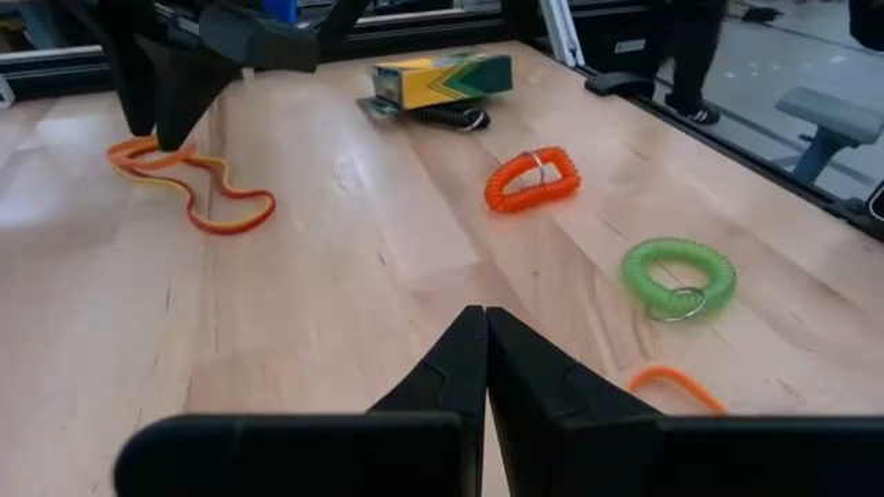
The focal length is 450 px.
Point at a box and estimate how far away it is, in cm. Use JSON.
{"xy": [462, 76], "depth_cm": 34.9}
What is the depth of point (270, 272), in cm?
22.1
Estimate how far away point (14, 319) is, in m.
0.199
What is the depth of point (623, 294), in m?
0.204
